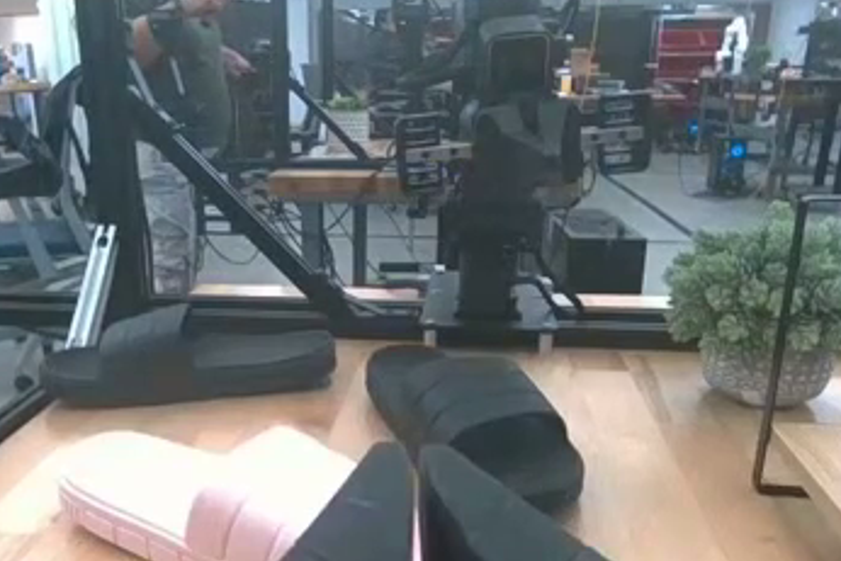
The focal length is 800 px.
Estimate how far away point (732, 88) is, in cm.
413.4
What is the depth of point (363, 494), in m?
0.086
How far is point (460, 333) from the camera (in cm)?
73.4
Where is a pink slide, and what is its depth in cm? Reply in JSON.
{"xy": [210, 511], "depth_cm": 37.6}
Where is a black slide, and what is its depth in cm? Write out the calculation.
Position in the image: (156, 363)
Edges: (43, 366), (331, 338)
Apparent size = sqrt((331 - 43)**2 + (366 - 338)**2) = 289 px
True size ~ 23.0 cm
Distance from the camera = focal length * true size / apparent size = 800 * 23.0 / 289 = 63.7 cm
